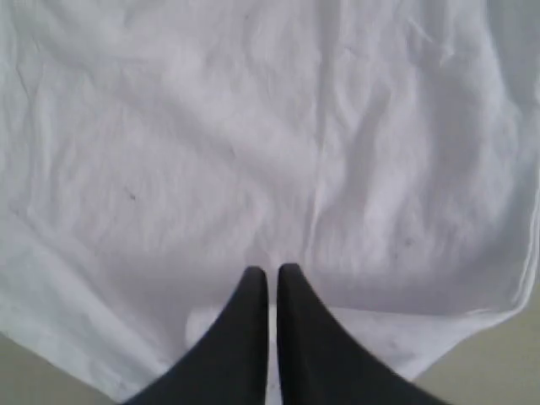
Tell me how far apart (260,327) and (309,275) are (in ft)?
0.570

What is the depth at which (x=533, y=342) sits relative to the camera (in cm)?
21.0

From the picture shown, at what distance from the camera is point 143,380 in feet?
0.991

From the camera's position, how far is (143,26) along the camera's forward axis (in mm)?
299

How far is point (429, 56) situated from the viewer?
224 mm

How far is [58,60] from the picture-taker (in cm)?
33.3

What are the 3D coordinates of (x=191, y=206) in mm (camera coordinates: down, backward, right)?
(15, -288, -54)

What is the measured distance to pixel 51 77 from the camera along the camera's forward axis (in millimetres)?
336

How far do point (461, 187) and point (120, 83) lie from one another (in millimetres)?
243

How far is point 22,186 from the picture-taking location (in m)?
0.346

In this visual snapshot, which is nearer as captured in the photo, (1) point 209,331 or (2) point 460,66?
(1) point 209,331

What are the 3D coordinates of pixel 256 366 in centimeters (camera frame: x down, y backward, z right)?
(3.1, -7.1, -0.2)

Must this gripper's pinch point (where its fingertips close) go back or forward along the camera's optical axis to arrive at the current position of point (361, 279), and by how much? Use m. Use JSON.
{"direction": "forward", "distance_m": 0.121}

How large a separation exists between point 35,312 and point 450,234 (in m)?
0.322

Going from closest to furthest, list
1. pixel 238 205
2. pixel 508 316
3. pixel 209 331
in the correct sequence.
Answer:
pixel 209 331 < pixel 508 316 < pixel 238 205

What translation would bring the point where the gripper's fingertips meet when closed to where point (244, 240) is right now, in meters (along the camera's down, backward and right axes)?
(0.002, -0.153, -0.018)

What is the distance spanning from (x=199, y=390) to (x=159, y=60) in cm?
27.3

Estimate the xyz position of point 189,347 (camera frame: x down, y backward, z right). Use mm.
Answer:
(110, -284, -54)

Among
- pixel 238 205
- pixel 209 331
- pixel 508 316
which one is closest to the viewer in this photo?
pixel 209 331

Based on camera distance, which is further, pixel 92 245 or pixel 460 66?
pixel 92 245

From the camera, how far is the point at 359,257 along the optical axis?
0.242m

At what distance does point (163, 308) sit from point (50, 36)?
23.3 cm

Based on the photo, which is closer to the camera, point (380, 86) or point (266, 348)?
point (266, 348)

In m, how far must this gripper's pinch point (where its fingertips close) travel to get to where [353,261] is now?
0.133

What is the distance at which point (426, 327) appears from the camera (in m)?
0.225

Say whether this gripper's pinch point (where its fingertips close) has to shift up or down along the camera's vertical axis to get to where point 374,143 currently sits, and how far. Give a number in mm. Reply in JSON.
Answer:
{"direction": "up", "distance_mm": 58}

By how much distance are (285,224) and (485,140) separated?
12.1cm
